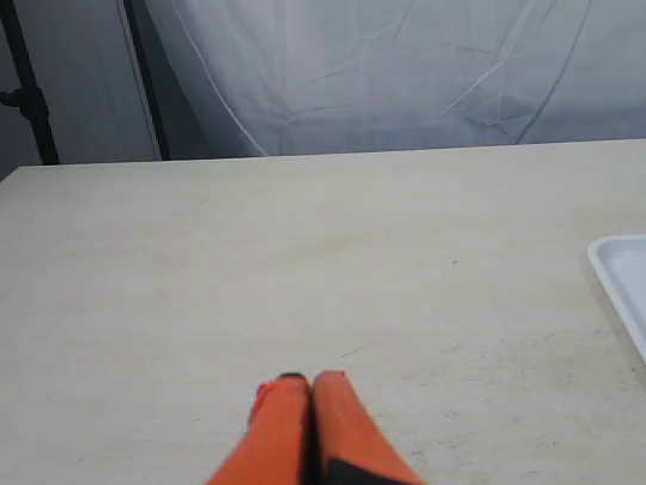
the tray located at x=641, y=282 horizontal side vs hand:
right
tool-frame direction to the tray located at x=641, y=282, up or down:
down
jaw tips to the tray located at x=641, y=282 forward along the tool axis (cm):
31.6
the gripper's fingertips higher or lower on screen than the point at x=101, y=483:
higher
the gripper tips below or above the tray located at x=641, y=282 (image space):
below
